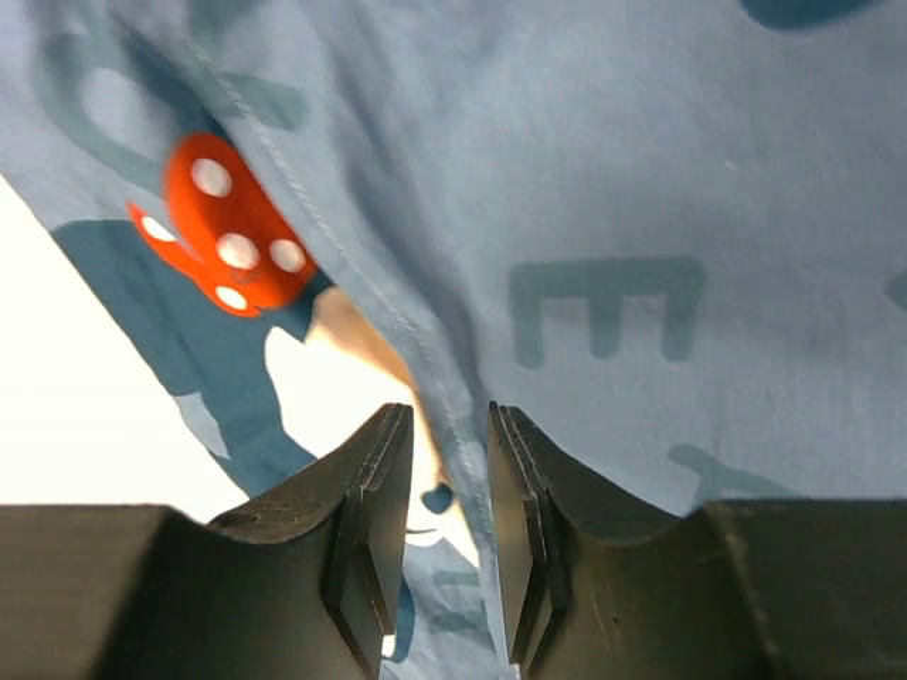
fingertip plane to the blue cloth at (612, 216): 0.044m
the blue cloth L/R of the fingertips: right
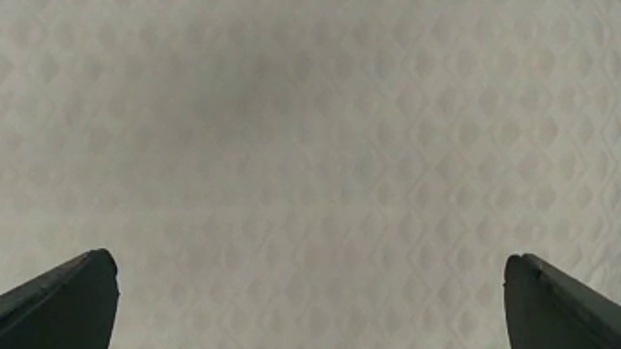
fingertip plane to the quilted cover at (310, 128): 0.110m
